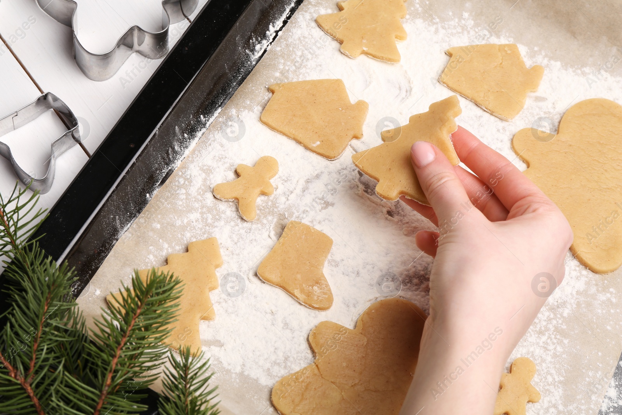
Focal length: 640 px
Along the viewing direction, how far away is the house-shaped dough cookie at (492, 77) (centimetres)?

about 48.4 centimetres

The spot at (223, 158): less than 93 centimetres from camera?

yes

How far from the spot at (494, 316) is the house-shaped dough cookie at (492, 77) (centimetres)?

about 19.1 centimetres

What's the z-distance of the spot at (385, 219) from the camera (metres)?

about 0.456 metres

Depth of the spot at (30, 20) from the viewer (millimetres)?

about 452 millimetres

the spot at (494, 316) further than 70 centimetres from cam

no

